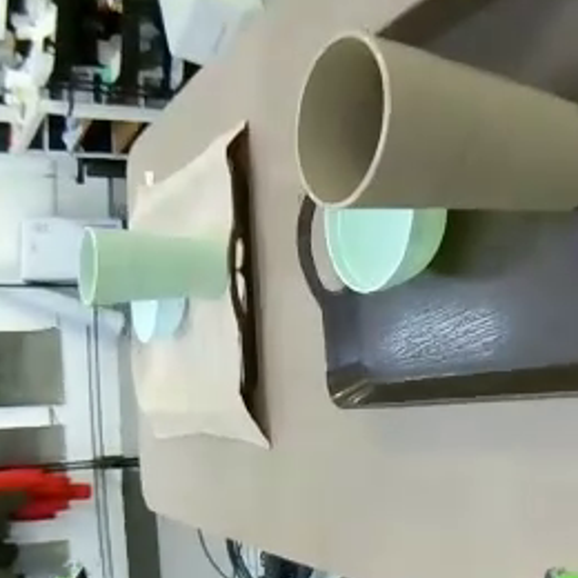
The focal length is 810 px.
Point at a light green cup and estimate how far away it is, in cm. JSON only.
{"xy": [127, 265], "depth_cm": 85.0}
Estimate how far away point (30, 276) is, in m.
4.113
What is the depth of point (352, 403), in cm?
64.4
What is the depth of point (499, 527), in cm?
52.8
